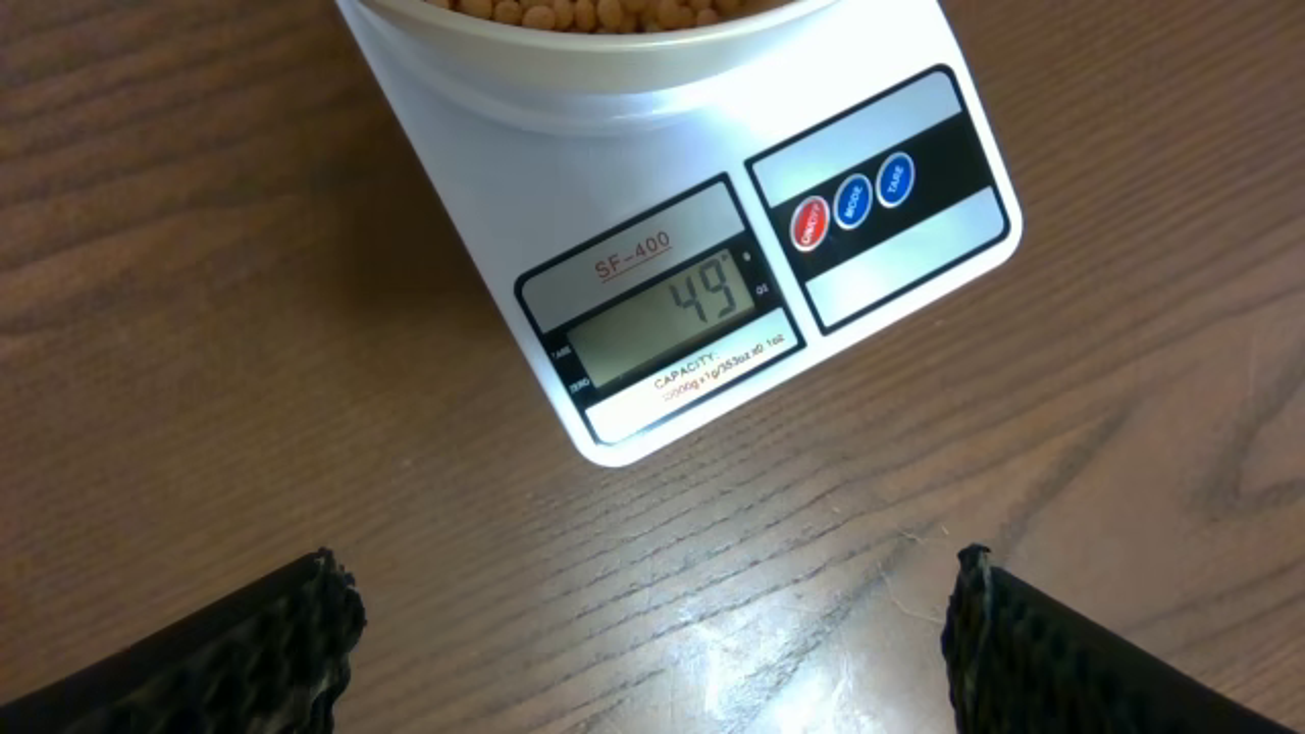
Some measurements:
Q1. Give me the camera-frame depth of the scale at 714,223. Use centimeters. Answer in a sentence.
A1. The estimated depth of the scale at 714,223 from the camera is 18.6 centimeters.

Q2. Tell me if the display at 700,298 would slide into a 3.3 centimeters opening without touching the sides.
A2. yes

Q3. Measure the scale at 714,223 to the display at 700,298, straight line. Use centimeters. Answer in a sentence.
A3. The display at 700,298 lies at a distance from the scale at 714,223 of about 2.1 centimeters.

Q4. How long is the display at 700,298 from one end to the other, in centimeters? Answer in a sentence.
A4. The estimate for the length of the display at 700,298 is 5.2 centimeters.

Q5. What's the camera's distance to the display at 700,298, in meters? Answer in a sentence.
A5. The range from the camera to the display at 700,298 is 0.189 meters.

